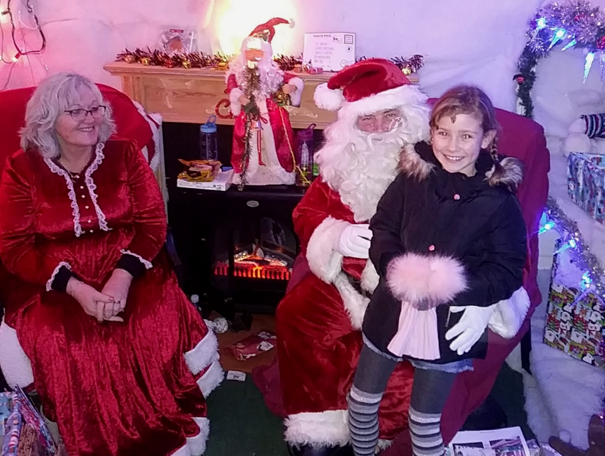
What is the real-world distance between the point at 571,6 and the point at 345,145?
1159 mm

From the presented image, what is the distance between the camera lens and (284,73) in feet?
8.40

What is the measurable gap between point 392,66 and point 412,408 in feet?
3.63

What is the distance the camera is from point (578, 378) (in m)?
2.36

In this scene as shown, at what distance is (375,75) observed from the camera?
1.91 metres

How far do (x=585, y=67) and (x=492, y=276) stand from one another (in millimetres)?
1642

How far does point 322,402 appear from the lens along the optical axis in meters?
1.93

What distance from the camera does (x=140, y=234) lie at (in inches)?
84.4

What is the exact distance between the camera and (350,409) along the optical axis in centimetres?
180

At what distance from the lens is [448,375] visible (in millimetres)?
1628

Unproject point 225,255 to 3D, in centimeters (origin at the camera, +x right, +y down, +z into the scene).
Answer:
(-39, 14, 294)

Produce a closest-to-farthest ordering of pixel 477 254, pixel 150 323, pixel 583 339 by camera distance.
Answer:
pixel 477 254 < pixel 150 323 < pixel 583 339

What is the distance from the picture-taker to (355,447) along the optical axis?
1816 mm

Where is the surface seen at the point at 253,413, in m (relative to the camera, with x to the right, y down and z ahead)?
(-0.20, 0.74, 2.31)

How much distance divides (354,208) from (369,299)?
1.02 feet

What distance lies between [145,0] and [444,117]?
1972 mm

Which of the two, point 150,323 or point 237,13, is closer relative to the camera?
point 150,323

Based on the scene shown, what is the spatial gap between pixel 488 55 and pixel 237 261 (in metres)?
1.58

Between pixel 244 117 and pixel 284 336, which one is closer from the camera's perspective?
pixel 284 336

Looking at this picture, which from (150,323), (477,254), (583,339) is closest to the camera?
(477,254)

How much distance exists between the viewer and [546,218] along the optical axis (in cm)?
241

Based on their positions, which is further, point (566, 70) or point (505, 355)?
point (566, 70)

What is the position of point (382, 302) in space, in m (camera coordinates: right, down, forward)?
(0.23, 0.21, 1.63)
